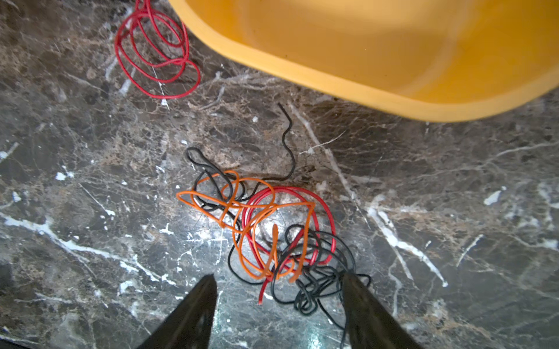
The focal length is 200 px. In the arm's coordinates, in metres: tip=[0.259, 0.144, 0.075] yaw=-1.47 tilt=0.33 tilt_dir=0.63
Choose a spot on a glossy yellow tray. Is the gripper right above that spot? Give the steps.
Glossy yellow tray: at (424, 60)
Where the gripper would land: (291, 224)
Gap right in the image: about 0.080 m
Gap up in the image: about 0.108 m
Image right, in the arm's axes = (cos(yaw), sin(yaw)) = (cos(-1.47), sin(-1.47)) = (0.101, -0.995)
Image up, in the arm's axes = (-sin(yaw), cos(yaw)) = (0.995, 0.101)
Move = gap right * image right + gap up * image up = 0.080 * (0.101, -0.995) + 0.108 * (0.995, 0.101) = (0.116, -0.069) m
Goal = tip + move = (0.259, 0.144) + (0.116, -0.069) = (0.375, 0.075) m
Length of the move = sqrt(0.116^2 + (-0.069)^2) = 0.135 m
Lined up (within 0.02 m)? 0.135 >= 0.02, so no
